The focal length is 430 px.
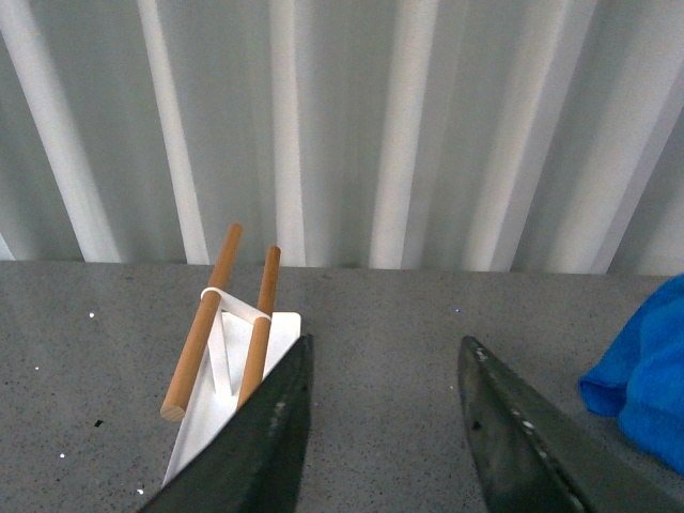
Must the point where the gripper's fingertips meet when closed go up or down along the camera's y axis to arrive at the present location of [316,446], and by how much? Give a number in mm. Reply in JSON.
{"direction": "down", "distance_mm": 150}

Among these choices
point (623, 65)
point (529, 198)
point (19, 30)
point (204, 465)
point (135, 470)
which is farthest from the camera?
point (529, 198)

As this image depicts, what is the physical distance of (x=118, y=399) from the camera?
429 millimetres

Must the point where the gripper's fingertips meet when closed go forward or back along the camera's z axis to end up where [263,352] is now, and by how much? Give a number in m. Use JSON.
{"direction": "forward", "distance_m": 0.238}

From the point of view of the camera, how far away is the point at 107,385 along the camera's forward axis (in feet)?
1.46

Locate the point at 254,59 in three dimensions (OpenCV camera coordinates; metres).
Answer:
(-0.107, -0.250, 0.522)

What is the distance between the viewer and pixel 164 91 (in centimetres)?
49.8

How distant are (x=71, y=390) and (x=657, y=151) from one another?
0.76m

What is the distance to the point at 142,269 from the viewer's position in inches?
24.86

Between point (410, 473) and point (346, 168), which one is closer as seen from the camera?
point (410, 473)

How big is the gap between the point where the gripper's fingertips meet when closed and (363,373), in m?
0.39

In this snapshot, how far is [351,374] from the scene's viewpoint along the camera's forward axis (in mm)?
475

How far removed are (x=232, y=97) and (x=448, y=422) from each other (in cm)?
46.1

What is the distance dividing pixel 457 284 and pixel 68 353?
20.28 inches

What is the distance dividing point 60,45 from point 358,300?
1.551 feet

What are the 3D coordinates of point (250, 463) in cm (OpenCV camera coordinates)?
(-1.3, 2.9, 6.2)

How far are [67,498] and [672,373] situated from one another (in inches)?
18.67

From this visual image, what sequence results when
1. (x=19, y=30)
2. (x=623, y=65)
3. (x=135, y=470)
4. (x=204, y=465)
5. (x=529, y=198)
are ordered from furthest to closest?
(x=529, y=198) > (x=623, y=65) > (x=19, y=30) > (x=135, y=470) > (x=204, y=465)

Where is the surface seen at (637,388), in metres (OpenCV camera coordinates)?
(0.225, 0.096, 0.321)

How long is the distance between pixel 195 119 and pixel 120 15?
0.448 feet

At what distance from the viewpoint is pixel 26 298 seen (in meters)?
0.57

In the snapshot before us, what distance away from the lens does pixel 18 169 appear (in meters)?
0.59

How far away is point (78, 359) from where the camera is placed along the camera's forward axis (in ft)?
1.56

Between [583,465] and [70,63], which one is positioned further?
[70,63]

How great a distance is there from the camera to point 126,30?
19.60 inches

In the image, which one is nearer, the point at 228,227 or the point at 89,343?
the point at 89,343

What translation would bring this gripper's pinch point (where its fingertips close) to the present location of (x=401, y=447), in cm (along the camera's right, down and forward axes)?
(4.7, 15.2, 29.8)
